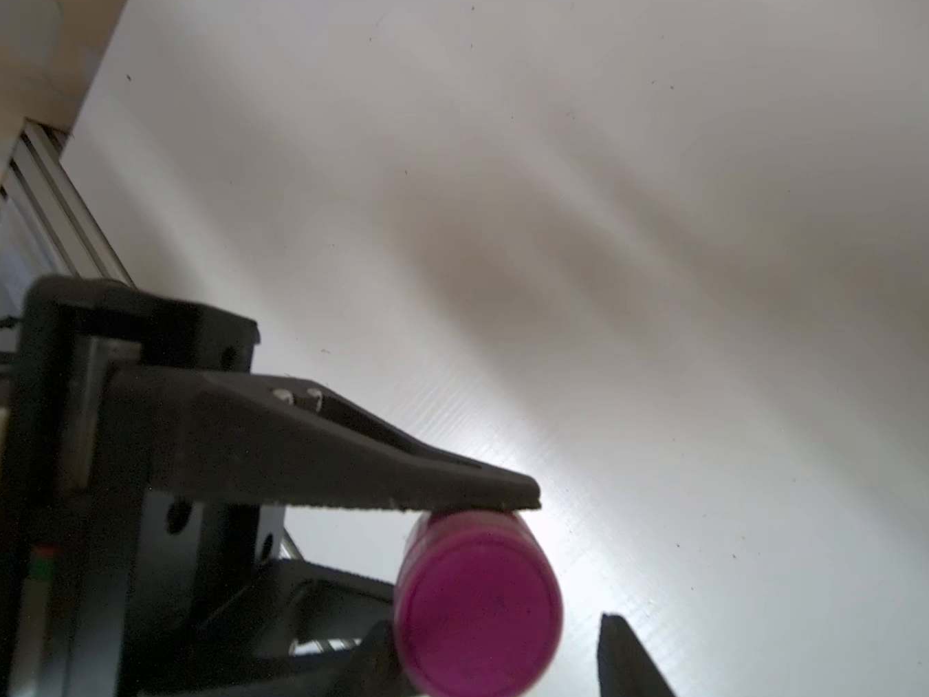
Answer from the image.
Q: With depth held fixed, what translation aligns the gripper with the paint jar?
A: left by 2 millimetres, then up by 10 millimetres
